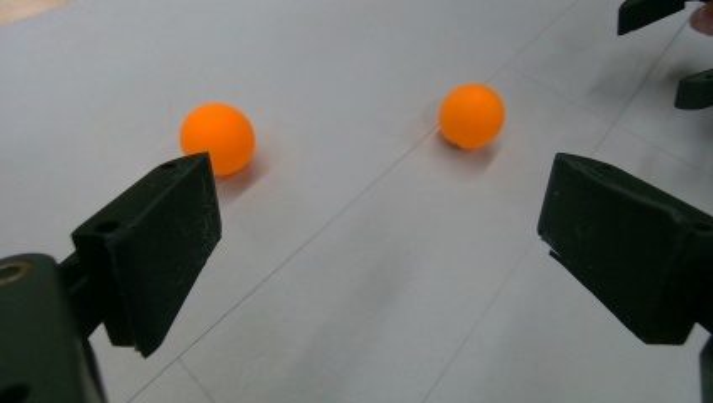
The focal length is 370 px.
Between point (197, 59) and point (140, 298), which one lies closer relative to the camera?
point (140, 298)

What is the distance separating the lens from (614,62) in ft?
1.026

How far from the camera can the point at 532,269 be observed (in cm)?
19.8

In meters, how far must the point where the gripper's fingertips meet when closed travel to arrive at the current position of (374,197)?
0.109

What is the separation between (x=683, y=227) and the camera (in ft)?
0.197

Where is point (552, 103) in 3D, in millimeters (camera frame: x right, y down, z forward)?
(150, -75, 277)

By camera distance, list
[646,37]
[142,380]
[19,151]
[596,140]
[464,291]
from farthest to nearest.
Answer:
[646,37]
[596,140]
[19,151]
[464,291]
[142,380]

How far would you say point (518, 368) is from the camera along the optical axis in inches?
6.68

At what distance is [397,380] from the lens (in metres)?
0.163

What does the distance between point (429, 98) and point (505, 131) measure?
0.059 m

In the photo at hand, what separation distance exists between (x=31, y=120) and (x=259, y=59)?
0.152 meters

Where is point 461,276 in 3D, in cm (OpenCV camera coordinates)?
(5.6, 3.9, 19.3)

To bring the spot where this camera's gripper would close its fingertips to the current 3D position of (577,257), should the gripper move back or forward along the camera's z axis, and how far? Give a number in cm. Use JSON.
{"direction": "back", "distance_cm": 2.5}

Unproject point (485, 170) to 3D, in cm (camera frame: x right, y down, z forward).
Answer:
(8.3, -2.0, 23.5)

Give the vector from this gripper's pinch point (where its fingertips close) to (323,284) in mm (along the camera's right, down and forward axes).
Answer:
(-21, 47, 77)

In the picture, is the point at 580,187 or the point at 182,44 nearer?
the point at 580,187

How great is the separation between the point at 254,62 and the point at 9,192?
0.558ft

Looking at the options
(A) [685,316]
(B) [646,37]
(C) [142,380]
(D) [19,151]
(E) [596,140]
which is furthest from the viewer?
(B) [646,37]

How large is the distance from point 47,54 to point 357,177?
249mm

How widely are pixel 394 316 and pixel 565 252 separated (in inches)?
4.21

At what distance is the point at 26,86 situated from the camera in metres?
0.246

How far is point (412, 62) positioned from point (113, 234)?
0.270 m

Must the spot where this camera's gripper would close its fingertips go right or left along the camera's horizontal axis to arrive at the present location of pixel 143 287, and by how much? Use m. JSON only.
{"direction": "left", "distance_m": 0.043}

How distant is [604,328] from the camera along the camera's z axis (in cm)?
18.3

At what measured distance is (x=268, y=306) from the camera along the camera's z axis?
0.579 ft

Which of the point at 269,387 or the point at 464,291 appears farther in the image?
the point at 464,291

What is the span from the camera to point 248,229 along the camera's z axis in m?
0.199
